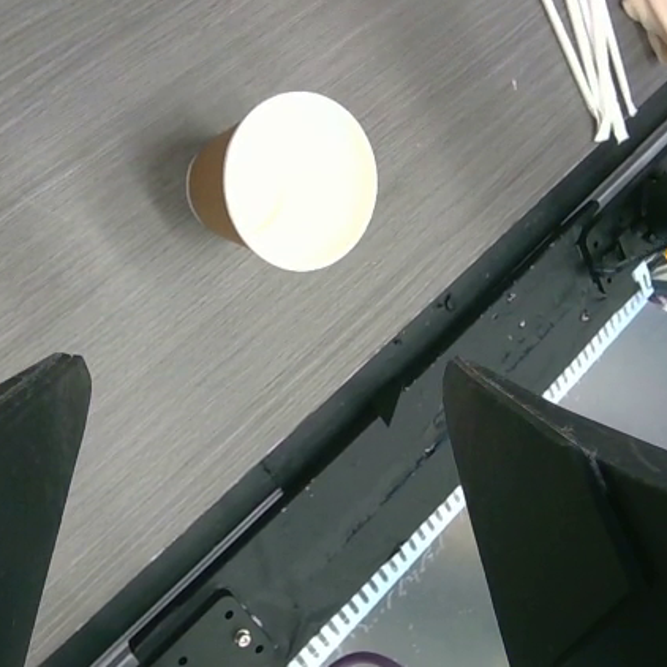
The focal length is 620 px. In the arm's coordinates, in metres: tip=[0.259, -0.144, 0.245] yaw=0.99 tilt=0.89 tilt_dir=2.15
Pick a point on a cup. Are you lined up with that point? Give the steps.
Cup: at (285, 184)
Spot straight below the gripper: (86, 290)
Offset right in the picture ≈ 0.079 m
Offset up in the picture ≈ 0.057 m
Picture right, in the arm's axes = (cos(yaw), sin(yaw)) = (cos(0.99), sin(0.99)) = (0.549, 0.836)
Picture up, in the arm's axes = (-sin(yaw), cos(yaw)) = (-0.836, 0.549)
Move = offset right * picture right + offset up * picture up = 0.079 * (0.549, 0.836) + 0.057 * (-0.836, 0.549) = (-0.004, 0.097) m
Target = tip + move = (0.259, -0.144) + (-0.004, 0.097) = (0.255, -0.047) m
Length of the move = sqrt((-0.004)^2 + 0.097^2) = 0.097 m
Lined up (within 0.02 m)? 0.097 >= 0.02, so no
